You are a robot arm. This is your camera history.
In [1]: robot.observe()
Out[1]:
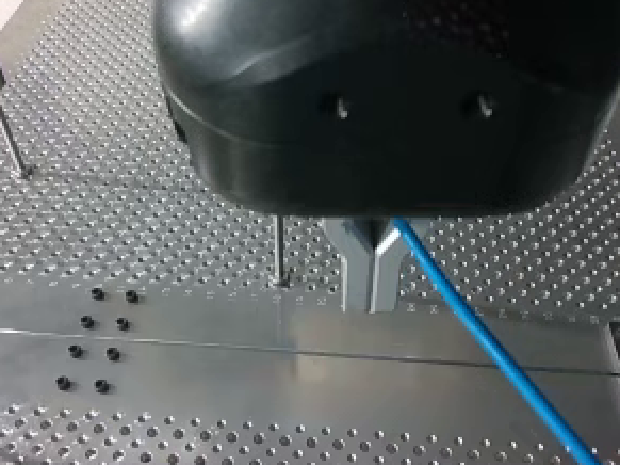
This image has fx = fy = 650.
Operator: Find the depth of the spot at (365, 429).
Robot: 0.488 meters, roughly.
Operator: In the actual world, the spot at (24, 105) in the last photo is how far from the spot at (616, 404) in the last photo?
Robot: 0.691 meters or so.
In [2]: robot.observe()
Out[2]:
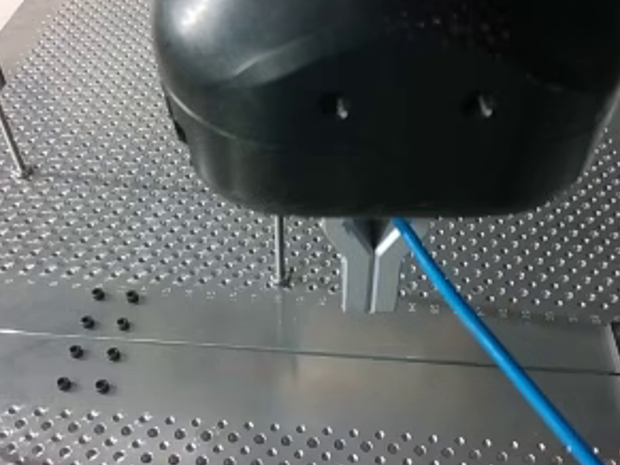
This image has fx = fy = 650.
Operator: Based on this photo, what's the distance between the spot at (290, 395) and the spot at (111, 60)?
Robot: Roughly 0.535 meters.
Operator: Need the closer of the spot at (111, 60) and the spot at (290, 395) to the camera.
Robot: Should be the spot at (290, 395).
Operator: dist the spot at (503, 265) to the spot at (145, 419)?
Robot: Around 0.346 meters, point to point.
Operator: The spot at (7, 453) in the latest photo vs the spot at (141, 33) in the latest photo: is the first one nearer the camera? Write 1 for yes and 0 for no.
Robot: 1
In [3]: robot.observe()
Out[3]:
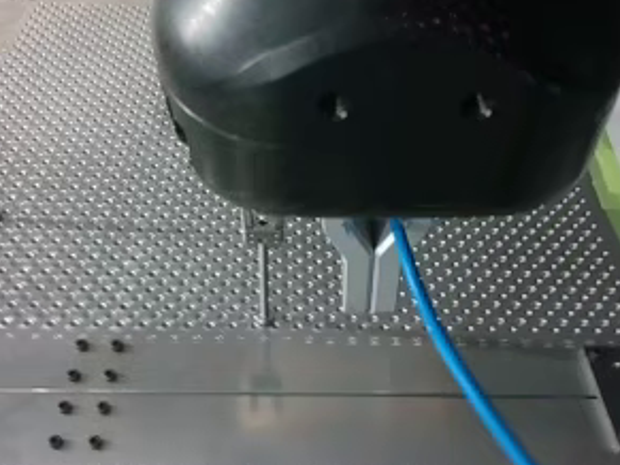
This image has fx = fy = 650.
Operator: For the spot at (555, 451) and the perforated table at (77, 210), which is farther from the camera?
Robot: My answer is the perforated table at (77, 210).
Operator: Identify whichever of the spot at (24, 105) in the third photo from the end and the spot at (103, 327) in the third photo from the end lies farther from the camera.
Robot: The spot at (24, 105) in the third photo from the end lies farther out.
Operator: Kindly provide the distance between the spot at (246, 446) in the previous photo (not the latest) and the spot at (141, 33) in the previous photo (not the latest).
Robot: About 0.618 meters.
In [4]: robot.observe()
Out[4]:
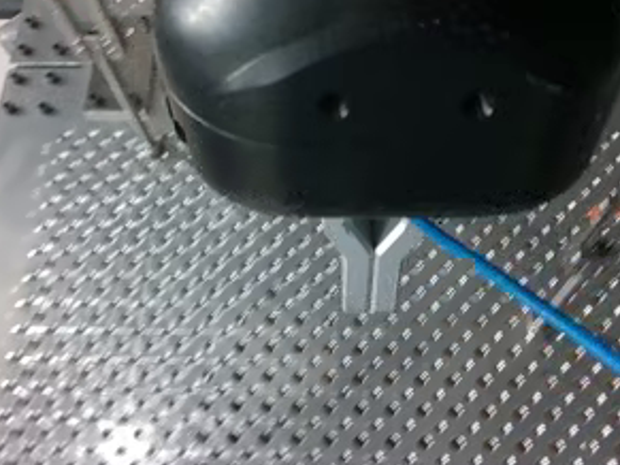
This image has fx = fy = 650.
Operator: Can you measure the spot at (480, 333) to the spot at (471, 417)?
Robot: Approximately 0.055 meters.
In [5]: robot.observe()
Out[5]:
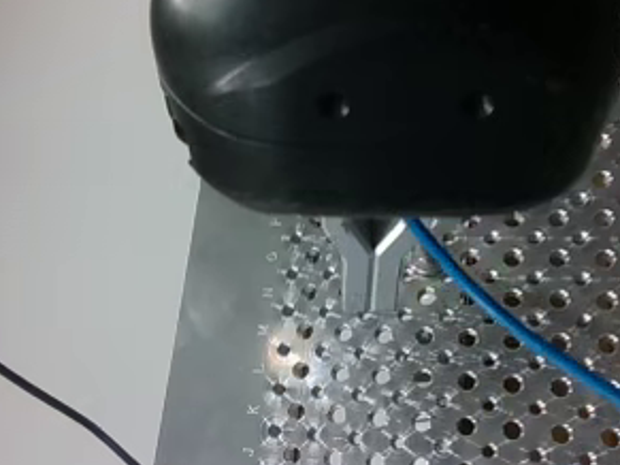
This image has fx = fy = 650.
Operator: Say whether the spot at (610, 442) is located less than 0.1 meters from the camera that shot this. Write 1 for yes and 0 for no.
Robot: 0
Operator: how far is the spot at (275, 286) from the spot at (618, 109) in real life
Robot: About 0.193 meters apart.
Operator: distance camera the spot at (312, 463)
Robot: 0.303 meters, roughly.
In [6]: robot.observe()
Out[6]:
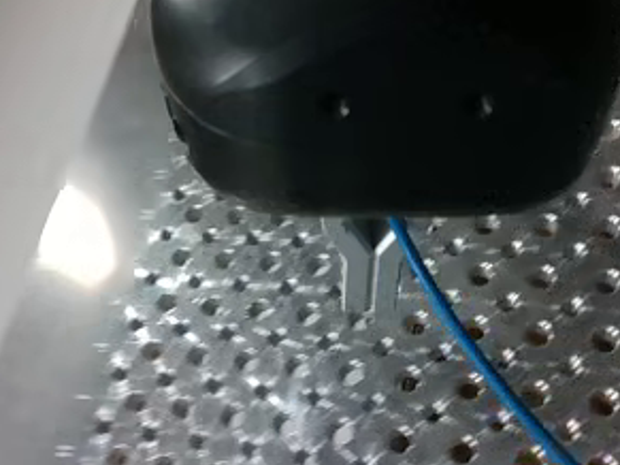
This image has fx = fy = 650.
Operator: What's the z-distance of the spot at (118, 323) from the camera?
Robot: I'd estimate 0.261 meters.
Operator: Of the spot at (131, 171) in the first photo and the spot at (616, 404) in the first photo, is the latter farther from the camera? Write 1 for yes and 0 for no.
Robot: 0
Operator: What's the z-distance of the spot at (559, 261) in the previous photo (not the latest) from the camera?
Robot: Its depth is about 0.306 meters.
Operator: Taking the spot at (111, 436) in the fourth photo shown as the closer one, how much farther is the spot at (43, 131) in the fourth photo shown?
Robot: The spot at (43, 131) in the fourth photo shown is farther by 0.110 meters.
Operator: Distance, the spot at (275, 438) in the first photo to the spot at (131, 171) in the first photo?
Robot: 0.344 meters
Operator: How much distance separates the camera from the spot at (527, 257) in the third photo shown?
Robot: Close to 0.668 meters.
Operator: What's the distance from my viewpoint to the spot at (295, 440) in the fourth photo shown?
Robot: The camera is 0.403 meters from the spot at (295, 440) in the fourth photo shown.
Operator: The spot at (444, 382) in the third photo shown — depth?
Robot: The depth is 0.555 meters.
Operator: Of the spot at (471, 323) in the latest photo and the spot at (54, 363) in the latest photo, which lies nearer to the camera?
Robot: The spot at (471, 323) in the latest photo, by the look of it.
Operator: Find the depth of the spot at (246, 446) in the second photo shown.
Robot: Close to 0.476 meters.
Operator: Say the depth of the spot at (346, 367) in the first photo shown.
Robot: 0.525 meters.
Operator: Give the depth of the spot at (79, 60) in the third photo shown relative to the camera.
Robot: About 0.885 meters.
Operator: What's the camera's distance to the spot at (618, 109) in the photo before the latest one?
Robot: It's roughly 0.323 meters from the lens.
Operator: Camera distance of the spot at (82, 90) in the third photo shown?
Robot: Close to 0.837 meters.
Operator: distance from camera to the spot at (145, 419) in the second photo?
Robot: Roughly 0.492 meters.
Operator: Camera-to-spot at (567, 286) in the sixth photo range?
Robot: The camera is 0.216 meters from the spot at (567, 286) in the sixth photo.
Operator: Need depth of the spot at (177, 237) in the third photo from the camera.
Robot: The spot at (177, 237) in the third photo sits about 0.665 meters away.
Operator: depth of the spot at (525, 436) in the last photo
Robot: Depth: 0.199 meters.
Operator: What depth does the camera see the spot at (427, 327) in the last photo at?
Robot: Somewhere near 0.224 meters.
